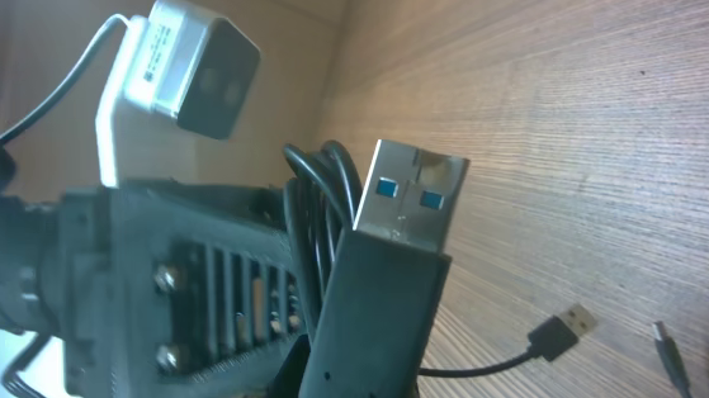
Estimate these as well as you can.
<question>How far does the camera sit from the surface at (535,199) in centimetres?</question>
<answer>30 cm</answer>
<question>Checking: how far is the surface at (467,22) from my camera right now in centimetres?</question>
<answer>44 cm</answer>
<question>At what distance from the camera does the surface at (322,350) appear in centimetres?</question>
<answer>7 cm</answer>
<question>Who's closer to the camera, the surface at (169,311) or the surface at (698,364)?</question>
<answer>the surface at (169,311)</answer>
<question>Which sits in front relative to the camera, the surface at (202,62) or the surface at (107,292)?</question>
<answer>the surface at (107,292)</answer>
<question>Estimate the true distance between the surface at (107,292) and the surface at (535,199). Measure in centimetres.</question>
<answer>28 cm</answer>
